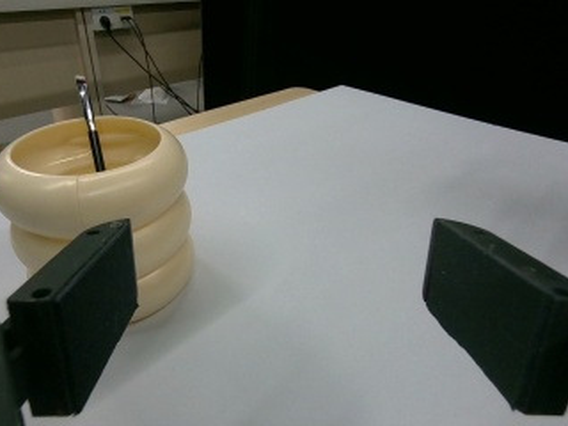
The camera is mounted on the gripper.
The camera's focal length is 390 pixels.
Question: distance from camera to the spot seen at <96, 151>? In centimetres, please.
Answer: 21.8 cm.

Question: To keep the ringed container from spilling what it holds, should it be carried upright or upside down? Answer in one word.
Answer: Upright

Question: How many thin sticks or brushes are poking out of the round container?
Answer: Just one

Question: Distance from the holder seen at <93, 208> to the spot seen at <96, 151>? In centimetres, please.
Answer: 6.0 cm.

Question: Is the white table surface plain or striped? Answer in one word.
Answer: Plain

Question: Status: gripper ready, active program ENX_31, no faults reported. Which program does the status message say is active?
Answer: ENX_31

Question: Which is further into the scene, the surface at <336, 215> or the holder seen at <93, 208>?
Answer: The surface at <336, 215>.

